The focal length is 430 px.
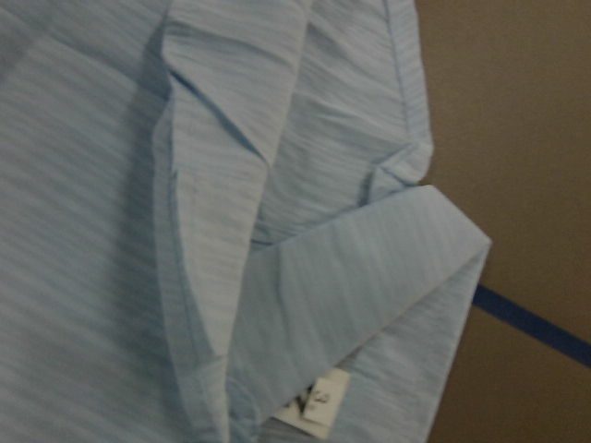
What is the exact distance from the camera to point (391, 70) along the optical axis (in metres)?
0.199

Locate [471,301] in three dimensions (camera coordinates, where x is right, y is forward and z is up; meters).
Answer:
(0.076, 0.186, -0.035)

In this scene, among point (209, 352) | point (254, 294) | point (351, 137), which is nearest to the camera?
point (209, 352)

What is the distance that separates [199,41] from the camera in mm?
172

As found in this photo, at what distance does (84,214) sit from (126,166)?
0.90 inches

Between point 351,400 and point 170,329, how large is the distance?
0.074 meters

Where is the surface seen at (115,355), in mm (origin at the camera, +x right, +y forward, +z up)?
(-62, 147, -47)

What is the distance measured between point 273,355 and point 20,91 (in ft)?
0.443

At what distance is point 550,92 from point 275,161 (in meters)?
0.150

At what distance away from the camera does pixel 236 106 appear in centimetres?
16.6

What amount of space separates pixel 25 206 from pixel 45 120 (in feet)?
0.107

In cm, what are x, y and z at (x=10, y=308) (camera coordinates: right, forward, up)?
(-9.5, 14.1, -2.9)

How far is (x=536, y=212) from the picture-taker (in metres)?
0.202

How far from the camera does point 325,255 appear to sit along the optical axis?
0.171 m

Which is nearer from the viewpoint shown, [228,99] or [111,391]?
[111,391]

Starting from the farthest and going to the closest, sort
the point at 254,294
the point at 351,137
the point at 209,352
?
the point at 351,137
the point at 254,294
the point at 209,352

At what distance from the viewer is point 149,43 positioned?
172mm

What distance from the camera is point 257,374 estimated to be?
15.7cm

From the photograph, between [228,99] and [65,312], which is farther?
[228,99]

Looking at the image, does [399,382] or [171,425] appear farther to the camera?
[399,382]

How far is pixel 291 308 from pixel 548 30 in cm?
20.0

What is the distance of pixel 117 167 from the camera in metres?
0.159

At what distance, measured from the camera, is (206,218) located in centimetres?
15.0
